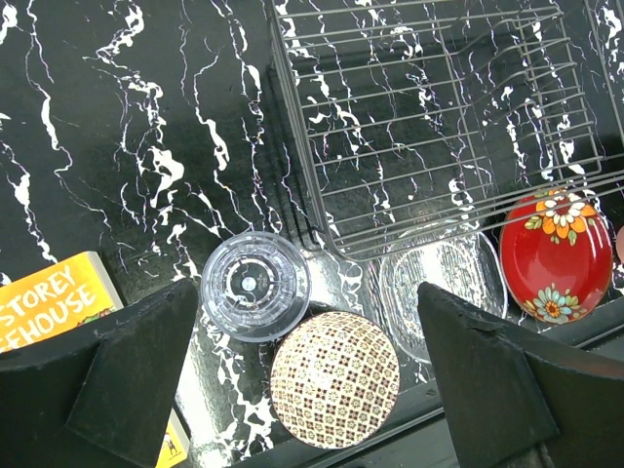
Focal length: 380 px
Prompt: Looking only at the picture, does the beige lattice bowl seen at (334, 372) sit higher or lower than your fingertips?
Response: Lower

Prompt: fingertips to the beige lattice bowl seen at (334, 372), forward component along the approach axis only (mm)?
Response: About 36 millimeters

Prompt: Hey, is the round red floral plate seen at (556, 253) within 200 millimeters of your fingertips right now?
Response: No

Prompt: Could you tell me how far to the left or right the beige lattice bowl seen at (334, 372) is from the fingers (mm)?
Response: Right 19 millimeters

